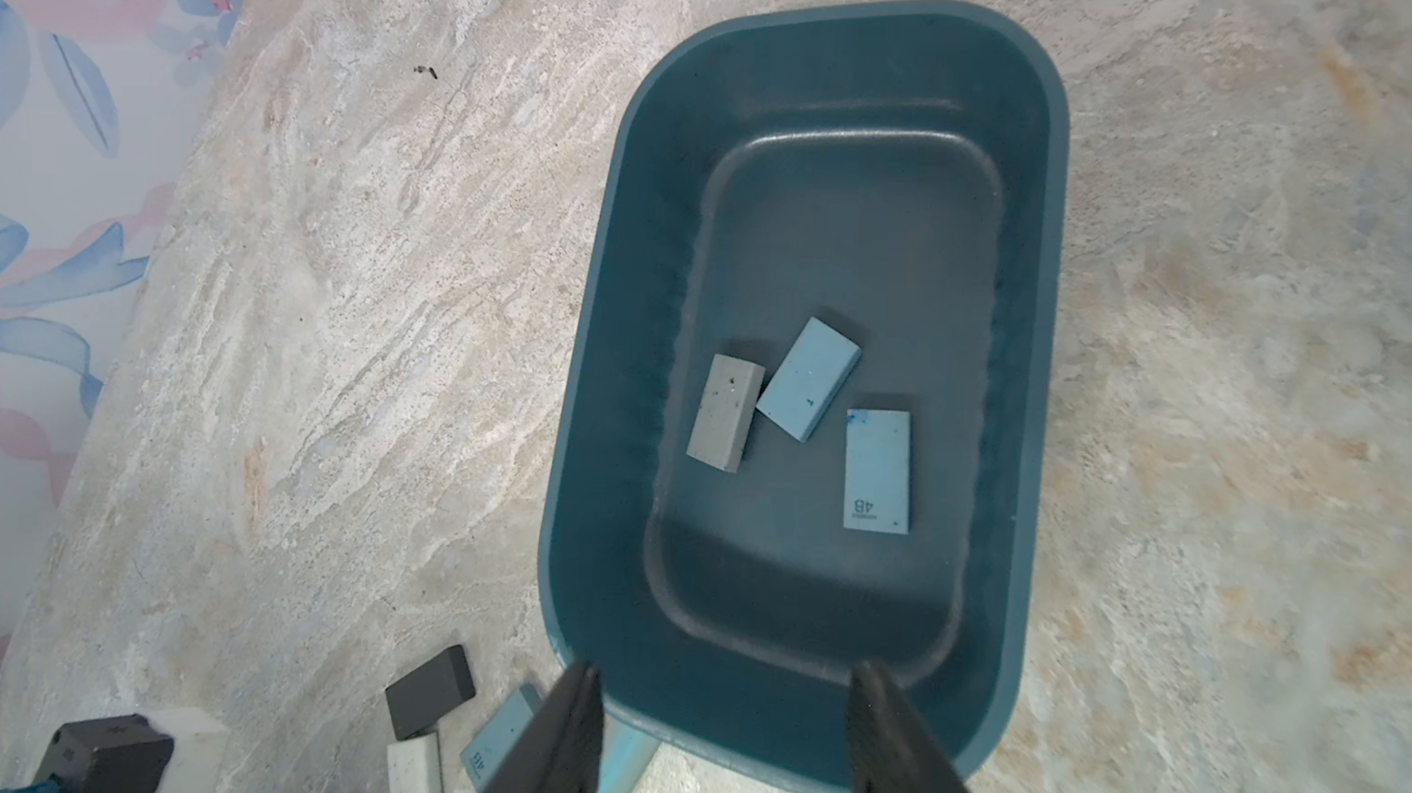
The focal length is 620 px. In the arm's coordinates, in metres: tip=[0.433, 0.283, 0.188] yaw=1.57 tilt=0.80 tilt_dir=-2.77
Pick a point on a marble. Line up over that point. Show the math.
Marble: at (1337, 675)
Going straight down, the gripper lands at: (877, 593)
Offset right in the image: about 0.141 m
Offset up in the image: about -0.017 m
Image right, in the arm's axes = (cos(yaw), sin(yaw)) = (cos(1.57), sin(1.57)) = (0.001, 1.000)
Image up, in the arm's axes = (-sin(yaw), cos(yaw)) = (-1.000, 0.001)
Move = offset right * image right + offset up * image up = 0.141 * (0.001, 1.000) + (-0.017) * (-1.000, 0.001) = (0.017, 0.141) m
Target = tip + move = (0.433, 0.283) + (0.017, 0.141) = (0.450, 0.424) m
Distance to move = sqrt(0.017^2 + 0.141^2) = 0.142 m
Already lined up (within 0.02 m)? 0.142 >= 0.02, so no
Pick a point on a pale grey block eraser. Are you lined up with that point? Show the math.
Pale grey block eraser: at (729, 395)
Going straight down, the gripper lands at: (877, 593)
Offset right in the image: about -0.058 m
Offset up in the image: about 0.074 m
Image right, in the arm's axes = (cos(yaw), sin(yaw)) = (cos(1.57), sin(1.57)) = (0.001, 1.000)
Image up, in the arm's axes = (-sin(yaw), cos(yaw)) = (-1.000, 0.001)
Move = offset right * image right + offset up * image up = -0.058 * (0.001, 1.000) + 0.074 * (-1.000, 0.001) = (-0.074, -0.058) m
Target = tip + move = (0.433, 0.283) + (-0.074, -0.058) = (0.359, 0.225) m
Distance to move = sqrt((-0.074)^2 + (-0.058)^2) = 0.094 m
Lined up (within 0.02 m)? 0.094 >= 0.02, so no
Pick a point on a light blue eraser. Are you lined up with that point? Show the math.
Light blue eraser: at (821, 356)
Going straight down, the gripper lands at: (877, 593)
Offset right in the image: about -0.017 m
Offset up in the image: about 0.087 m
Image right, in the arm's axes = (cos(yaw), sin(yaw)) = (cos(1.57), sin(1.57)) = (0.001, 1.000)
Image up, in the arm's axes = (-sin(yaw), cos(yaw)) = (-1.000, 0.001)
Move = offset right * image right + offset up * image up = -0.017 * (0.001, 1.000) + 0.087 * (-1.000, 0.001) = (-0.087, -0.017) m
Target = tip + move = (0.433, 0.283) + (-0.087, -0.017) = (0.346, 0.266) m
Distance to move = sqrt((-0.087)^2 + (-0.017)^2) = 0.089 m
Lined up (within 0.02 m)? 0.089 >= 0.02, so no
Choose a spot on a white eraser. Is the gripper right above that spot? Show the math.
White eraser: at (416, 787)
Going straight down, the gripper lands at: (877, 593)
Offset right in the image: about -0.220 m
Offset up in the image: about -0.090 m
Image right, in the arm's axes = (cos(yaw), sin(yaw)) = (cos(1.57), sin(1.57)) = (0.001, 1.000)
Image up, in the arm's axes = (-sin(yaw), cos(yaw)) = (-1.000, 0.001)
Move = offset right * image right + offset up * image up = -0.220 * (0.001, 1.000) + (-0.090) * (-1.000, 0.001) = (0.090, -0.220) m
Target = tip + move = (0.433, 0.283) + (0.090, -0.220) = (0.523, 0.063) m
Distance to move = sqrt(0.090^2 + (-0.220)^2) = 0.238 m
Lined up (within 0.02 m)? 0.238 >= 0.02, so no
